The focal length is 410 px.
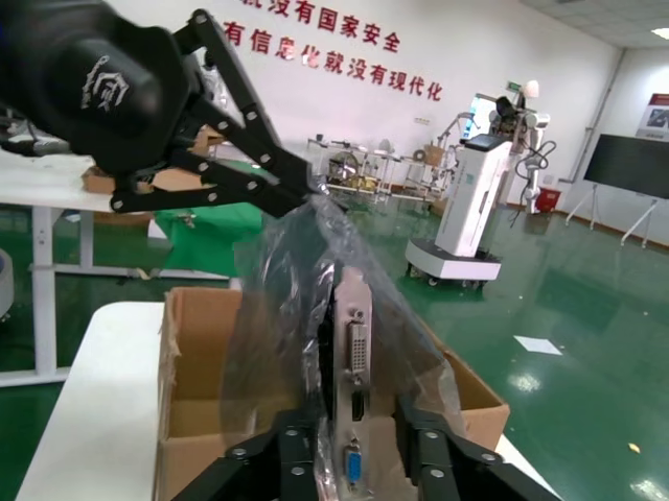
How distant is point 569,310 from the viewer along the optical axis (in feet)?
10.89

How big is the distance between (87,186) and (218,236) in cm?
45.7

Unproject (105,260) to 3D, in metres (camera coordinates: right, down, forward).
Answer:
(-1.415, 0.044, 2.486)

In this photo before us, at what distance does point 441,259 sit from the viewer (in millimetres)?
3041

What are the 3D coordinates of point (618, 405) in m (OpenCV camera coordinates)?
(1.475, 0.800, 2.121)

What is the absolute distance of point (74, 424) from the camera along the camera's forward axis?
0.47 m

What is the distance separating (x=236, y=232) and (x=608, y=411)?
204.6 centimetres

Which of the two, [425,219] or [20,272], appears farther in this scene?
[425,219]

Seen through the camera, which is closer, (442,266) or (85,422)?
(85,422)

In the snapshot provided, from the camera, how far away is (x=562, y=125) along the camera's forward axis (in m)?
6.77

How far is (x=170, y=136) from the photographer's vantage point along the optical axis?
20.7 cm

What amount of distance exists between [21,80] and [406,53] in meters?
6.15

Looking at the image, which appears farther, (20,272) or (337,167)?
(337,167)

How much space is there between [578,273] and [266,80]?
14.222ft

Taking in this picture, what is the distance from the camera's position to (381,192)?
220.94 inches

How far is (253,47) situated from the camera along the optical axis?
5031mm

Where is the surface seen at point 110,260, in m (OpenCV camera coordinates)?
(-1.391, 0.045, 2.501)

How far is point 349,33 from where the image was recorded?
17.380 feet

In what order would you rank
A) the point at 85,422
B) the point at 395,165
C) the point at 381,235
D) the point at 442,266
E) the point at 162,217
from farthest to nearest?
the point at 395,165 > the point at 381,235 > the point at 442,266 > the point at 162,217 > the point at 85,422

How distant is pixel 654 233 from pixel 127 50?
7.54 m

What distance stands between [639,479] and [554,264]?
3.27m

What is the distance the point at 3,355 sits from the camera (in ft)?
5.06

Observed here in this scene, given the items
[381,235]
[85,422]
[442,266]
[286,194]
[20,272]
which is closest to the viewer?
[286,194]
